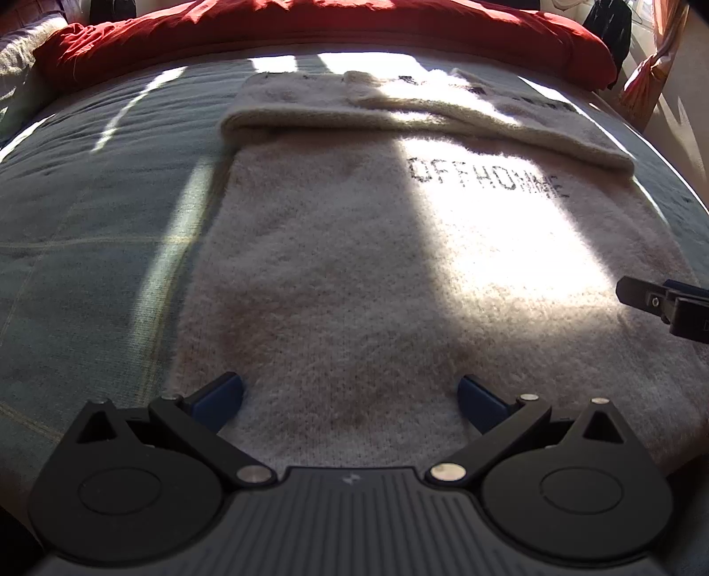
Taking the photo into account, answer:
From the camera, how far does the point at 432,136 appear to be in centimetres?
27.1

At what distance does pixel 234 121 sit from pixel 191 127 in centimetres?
11.0

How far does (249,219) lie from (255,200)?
0.066ft

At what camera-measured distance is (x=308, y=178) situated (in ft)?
0.744

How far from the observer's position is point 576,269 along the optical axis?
0.193m

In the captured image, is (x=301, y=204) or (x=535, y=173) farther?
(x=535, y=173)

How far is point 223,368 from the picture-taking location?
0.142 m

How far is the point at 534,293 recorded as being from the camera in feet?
0.587

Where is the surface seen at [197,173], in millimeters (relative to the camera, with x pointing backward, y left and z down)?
(-246, 131, -107)

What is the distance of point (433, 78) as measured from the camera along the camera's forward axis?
34.0 cm

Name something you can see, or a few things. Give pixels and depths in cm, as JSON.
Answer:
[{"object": "grey-green woven bedspread", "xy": [89, 231], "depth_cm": 20.4}, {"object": "fuzzy cream knitted sweater", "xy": [364, 275], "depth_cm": 17.7}]

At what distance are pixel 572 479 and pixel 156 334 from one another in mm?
185

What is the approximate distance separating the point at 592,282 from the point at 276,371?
0.212 meters

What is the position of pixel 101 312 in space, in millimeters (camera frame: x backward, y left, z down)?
(-161, 154, 8)

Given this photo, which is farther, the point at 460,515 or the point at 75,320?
the point at 75,320

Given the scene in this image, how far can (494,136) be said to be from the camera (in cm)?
28.1

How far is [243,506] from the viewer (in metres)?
0.048

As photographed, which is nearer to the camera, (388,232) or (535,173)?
(388,232)
